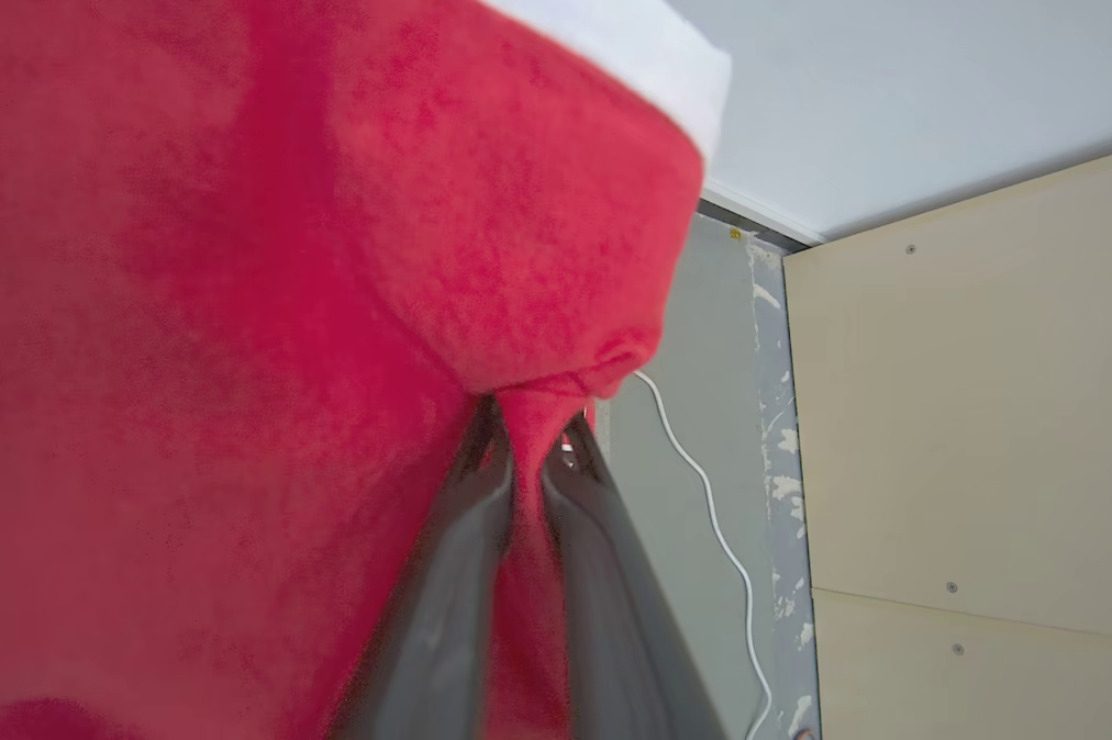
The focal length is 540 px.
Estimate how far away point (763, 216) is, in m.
0.808
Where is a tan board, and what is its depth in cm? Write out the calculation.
Position in the image: (1021, 324)
Endpoints: (1016, 187), (1016, 619)
Apparent size = 619 - 187 = 432 px
Physical size ≈ 54.1 cm
Depth = focal length × physical size / apparent size = 540 × 54.1 / 432 = 67.6 cm
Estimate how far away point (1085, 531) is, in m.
0.598
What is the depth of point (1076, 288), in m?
0.605
